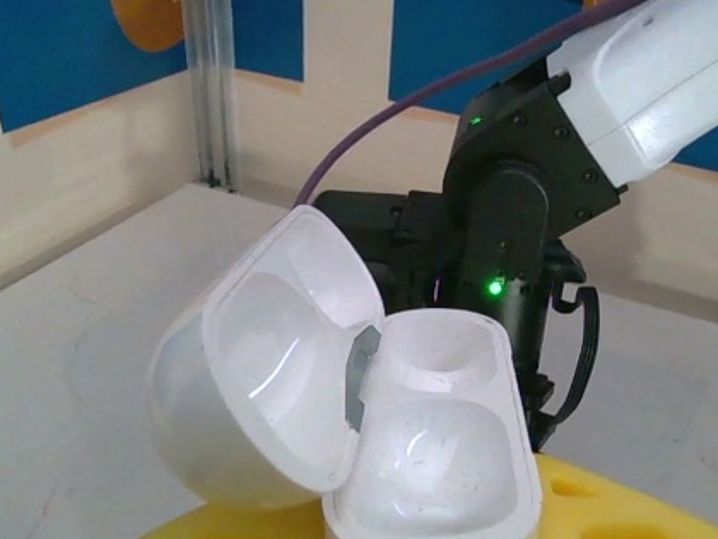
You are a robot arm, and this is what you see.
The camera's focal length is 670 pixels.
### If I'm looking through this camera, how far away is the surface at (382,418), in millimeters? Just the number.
76

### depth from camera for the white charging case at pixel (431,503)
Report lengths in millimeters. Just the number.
66

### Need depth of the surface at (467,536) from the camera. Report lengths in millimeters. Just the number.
62

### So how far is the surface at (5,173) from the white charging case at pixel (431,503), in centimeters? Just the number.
67.9

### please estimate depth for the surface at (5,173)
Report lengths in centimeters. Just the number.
64.7

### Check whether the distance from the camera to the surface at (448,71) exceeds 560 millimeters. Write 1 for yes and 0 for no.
1

